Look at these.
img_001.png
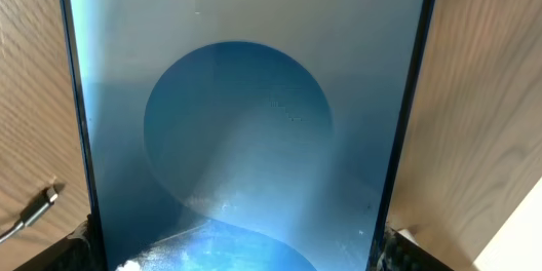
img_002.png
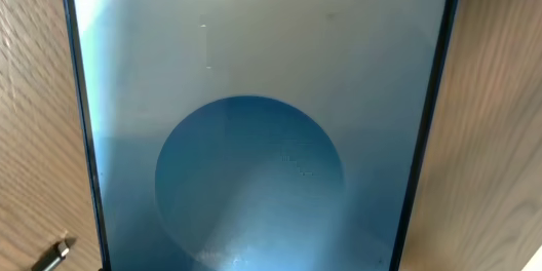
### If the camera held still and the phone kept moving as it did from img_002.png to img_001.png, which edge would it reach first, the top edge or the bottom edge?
The top edge

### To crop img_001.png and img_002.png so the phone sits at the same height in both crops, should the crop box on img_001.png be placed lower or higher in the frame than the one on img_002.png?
Higher

